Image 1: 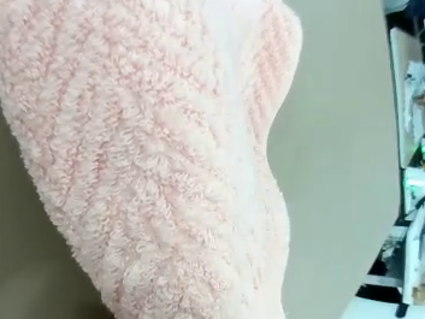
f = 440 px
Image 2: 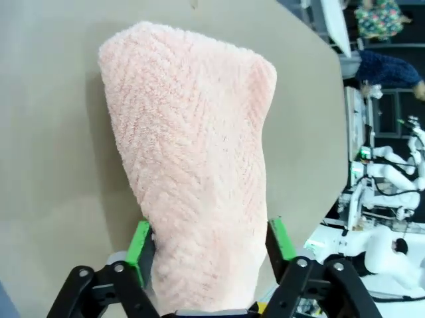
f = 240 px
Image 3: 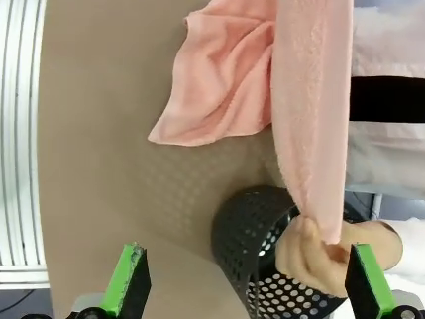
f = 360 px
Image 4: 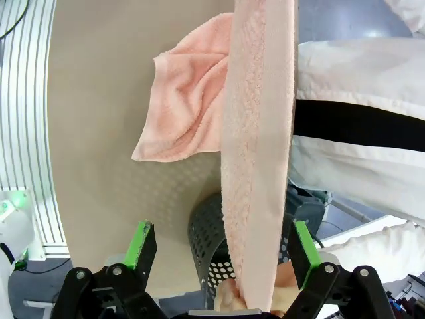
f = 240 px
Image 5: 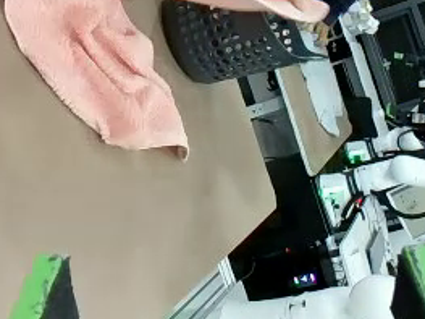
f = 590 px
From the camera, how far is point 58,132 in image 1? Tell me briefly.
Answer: About 100 mm.
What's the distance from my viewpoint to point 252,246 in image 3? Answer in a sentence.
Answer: Its depth is about 504 mm.
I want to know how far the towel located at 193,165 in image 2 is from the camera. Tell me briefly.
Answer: Depth: 143 mm.
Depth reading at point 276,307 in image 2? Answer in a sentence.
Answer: The depth is 76 mm.
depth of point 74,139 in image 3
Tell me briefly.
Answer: 557 mm, roughly.
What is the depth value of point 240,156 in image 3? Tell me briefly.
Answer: About 673 mm from the camera.
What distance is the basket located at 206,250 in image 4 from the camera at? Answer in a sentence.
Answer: The camera is 406 mm from the basket located at 206,250 in image 4.
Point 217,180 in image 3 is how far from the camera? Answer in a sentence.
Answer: It's 665 mm away.
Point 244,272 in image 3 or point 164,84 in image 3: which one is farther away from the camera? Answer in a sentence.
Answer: My answer is point 164,84 in image 3.
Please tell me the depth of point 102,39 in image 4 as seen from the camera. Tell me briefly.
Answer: Roughly 409 mm from the viewpoint.
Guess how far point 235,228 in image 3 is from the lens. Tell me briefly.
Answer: Looks like 574 mm.
